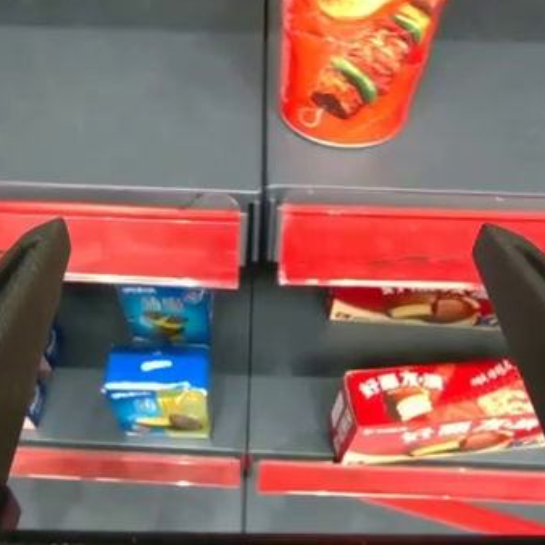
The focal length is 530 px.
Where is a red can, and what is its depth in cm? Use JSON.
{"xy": [360, 45], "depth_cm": 22.1}
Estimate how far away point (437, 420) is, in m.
0.484
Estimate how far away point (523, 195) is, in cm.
24.4
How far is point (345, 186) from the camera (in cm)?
24.8
